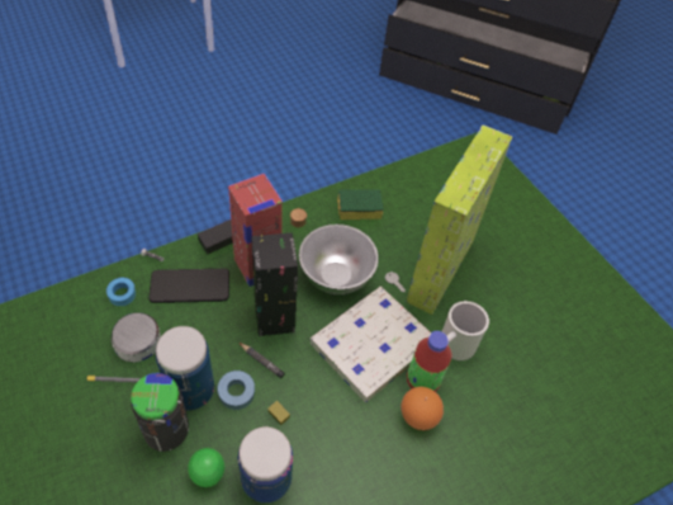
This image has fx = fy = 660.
Operator: Report the depth value at point (333, 288). Measure in centimetres.
Robot: I'd estimate 121.0 cm.
Operator: Please report how much more distance separates the camera from the bowl at pixel (337, 259) than from the box at pixel (456, 216). Measure in centimetres.
Robot: My estimate is 27.7 cm.
Operator: From where this photo was taken, how far away is the jar at pixel (160, 411)? Measure in centimetres.
Robot: I'd say 96.7 cm.
Operator: What is the distance between the camera and point (109, 14)? Measure in centimetres.
Robot: Depth: 242.8 cm.
